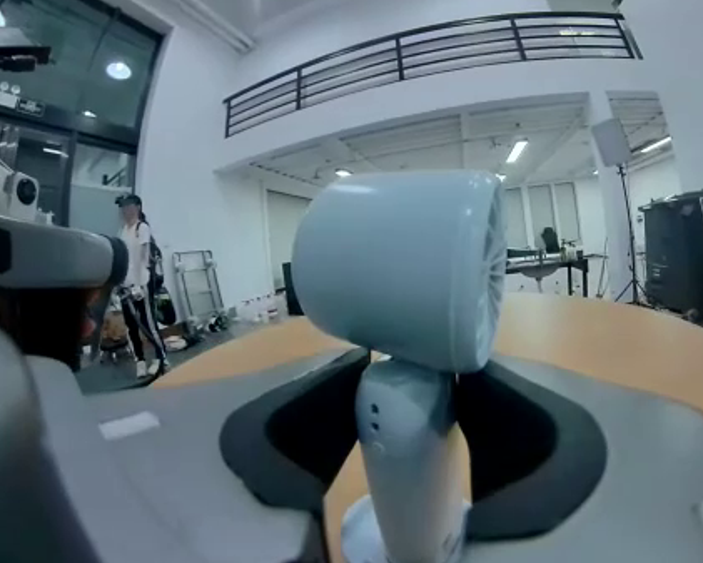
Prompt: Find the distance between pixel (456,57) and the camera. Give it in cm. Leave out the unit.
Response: 183.6

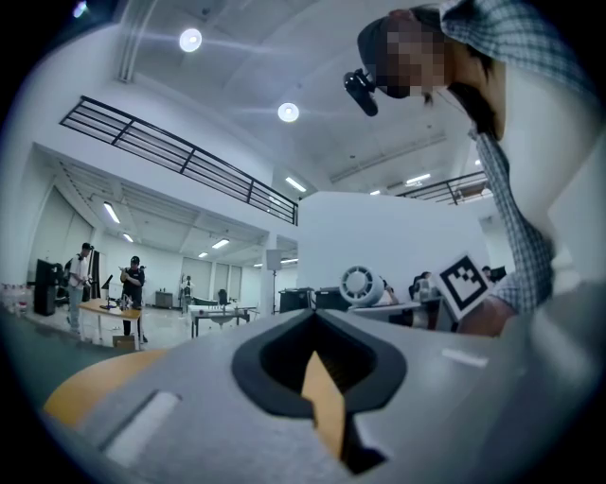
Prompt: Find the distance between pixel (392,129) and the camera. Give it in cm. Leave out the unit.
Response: 317.4

